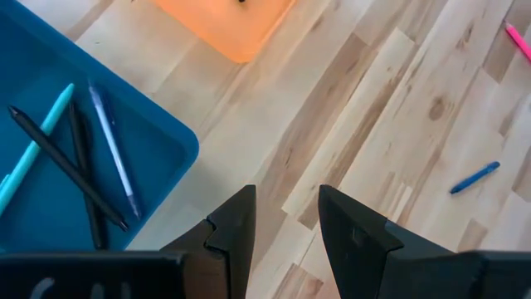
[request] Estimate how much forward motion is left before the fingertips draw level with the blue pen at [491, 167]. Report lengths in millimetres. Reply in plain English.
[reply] The remaining forward travel before the fingers are even with the blue pen at [491, 167] is 240 mm.
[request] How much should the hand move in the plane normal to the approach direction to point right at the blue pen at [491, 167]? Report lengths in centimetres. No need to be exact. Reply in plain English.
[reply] The alignment correction needed for the blue pen at [491, 167] in the gripper frame is 30 cm right and 9 cm down.
